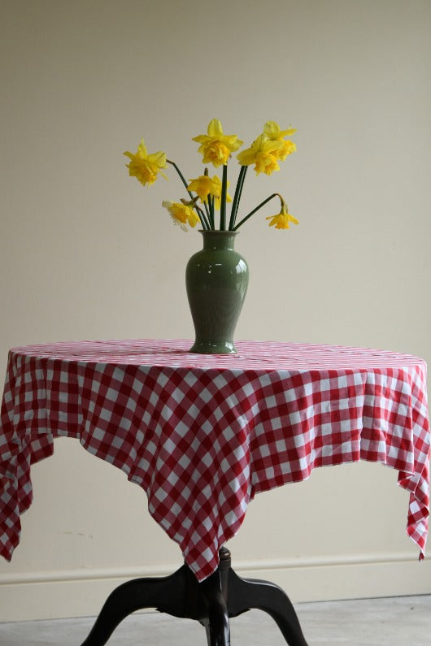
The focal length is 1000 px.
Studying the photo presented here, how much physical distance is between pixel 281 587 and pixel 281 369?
5.22ft

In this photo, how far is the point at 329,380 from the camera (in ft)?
6.54

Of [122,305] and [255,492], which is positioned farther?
[122,305]

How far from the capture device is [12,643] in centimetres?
287

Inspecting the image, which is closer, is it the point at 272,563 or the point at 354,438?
the point at 354,438

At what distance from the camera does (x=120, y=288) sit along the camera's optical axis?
320 centimetres

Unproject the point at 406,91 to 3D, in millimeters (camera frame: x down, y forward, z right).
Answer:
(-795, 3450, 655)

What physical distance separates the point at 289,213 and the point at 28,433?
149cm

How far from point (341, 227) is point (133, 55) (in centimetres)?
89

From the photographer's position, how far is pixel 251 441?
6.44 ft

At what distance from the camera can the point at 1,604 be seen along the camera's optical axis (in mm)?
3066

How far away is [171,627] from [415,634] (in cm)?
75

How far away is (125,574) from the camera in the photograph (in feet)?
10.4

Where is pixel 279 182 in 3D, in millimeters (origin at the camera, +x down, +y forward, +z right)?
(-468, 3334, 212)

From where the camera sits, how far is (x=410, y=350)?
11.4ft

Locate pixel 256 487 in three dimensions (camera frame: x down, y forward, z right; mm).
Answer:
(329, 1980, 82)

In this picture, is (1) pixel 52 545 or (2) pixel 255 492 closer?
(2) pixel 255 492

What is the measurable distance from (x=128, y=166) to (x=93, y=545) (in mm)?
1384

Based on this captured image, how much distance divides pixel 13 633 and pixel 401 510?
138 centimetres

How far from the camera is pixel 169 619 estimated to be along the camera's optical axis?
123 inches

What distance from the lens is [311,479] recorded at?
3.36 meters
